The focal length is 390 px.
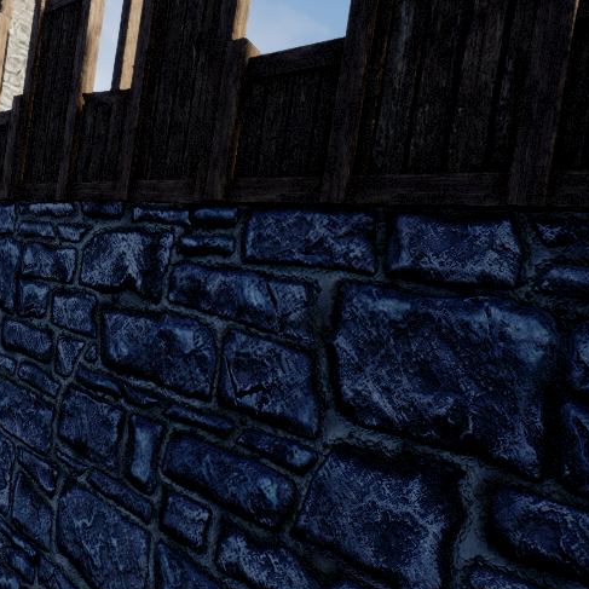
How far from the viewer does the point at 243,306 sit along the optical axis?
2.69 meters

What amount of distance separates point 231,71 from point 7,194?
3.15 m

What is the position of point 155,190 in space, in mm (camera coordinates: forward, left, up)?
(3207, 1090, 818)

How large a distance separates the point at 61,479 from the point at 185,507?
5.34 ft

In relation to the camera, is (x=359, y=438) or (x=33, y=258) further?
(x=33, y=258)

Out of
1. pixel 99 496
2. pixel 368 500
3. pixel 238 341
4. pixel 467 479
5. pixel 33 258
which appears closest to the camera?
pixel 467 479

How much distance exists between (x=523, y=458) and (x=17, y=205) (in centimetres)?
529

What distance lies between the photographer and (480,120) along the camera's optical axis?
6.24ft

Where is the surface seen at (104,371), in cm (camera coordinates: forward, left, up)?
(347, 163, -68)

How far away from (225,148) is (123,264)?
1.42 m

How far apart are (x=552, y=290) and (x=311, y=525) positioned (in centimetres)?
186

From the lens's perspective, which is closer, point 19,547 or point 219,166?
point 219,166

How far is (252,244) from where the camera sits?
270cm

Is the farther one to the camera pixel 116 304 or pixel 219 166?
pixel 116 304

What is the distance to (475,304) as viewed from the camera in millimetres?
1872

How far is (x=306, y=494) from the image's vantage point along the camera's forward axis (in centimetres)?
229

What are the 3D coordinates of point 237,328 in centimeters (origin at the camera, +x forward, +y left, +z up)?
(270, 38, -24)

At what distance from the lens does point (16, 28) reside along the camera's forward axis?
15.6 m

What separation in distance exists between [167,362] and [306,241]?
1.48 meters

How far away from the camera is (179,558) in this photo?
281 cm

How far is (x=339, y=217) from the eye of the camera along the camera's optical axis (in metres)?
2.34

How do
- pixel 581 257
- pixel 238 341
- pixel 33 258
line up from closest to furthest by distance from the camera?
pixel 581 257 → pixel 238 341 → pixel 33 258

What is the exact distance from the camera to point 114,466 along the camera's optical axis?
3296mm
